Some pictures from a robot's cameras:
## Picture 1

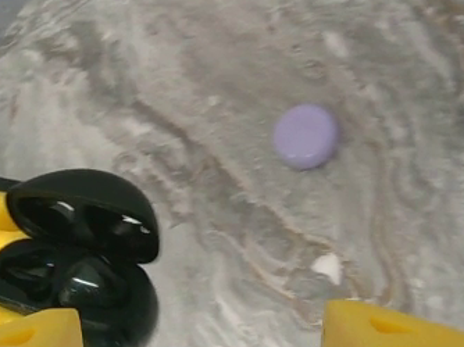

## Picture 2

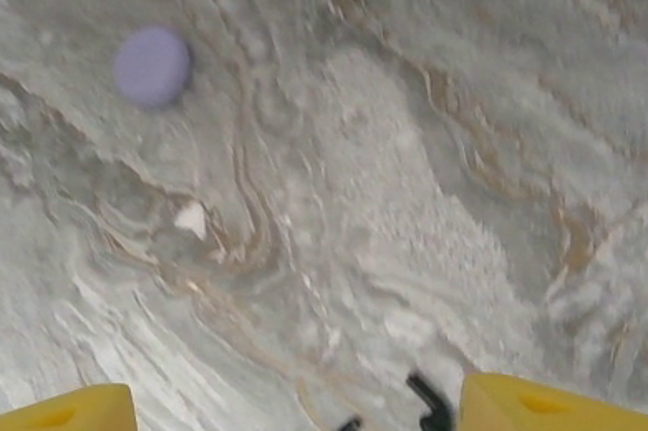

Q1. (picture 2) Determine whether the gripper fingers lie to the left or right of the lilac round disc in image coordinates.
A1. right

